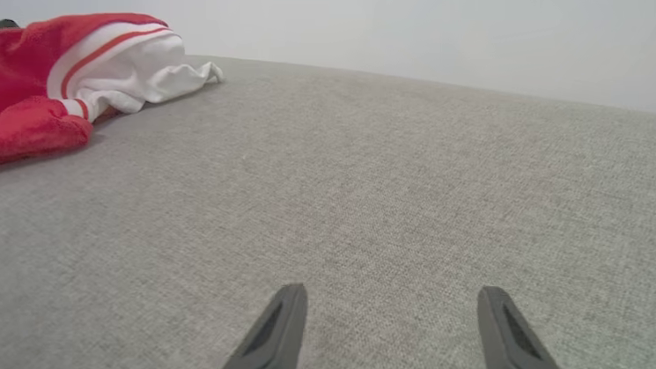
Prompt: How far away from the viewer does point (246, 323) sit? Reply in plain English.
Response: Maybe 14.2 cm.

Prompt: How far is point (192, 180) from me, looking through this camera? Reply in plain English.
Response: Roughly 22.7 cm from the viewpoint.

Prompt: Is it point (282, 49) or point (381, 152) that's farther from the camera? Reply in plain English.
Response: Point (282, 49) is further away.

